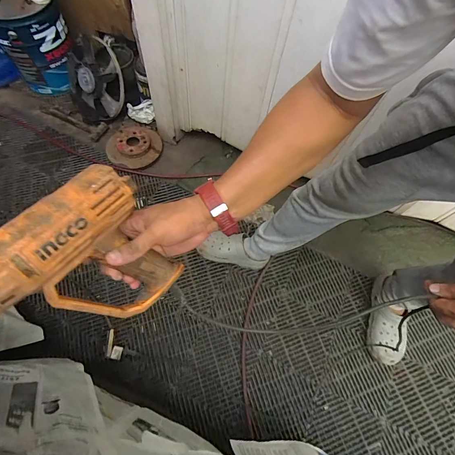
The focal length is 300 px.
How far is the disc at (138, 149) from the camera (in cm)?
133.0
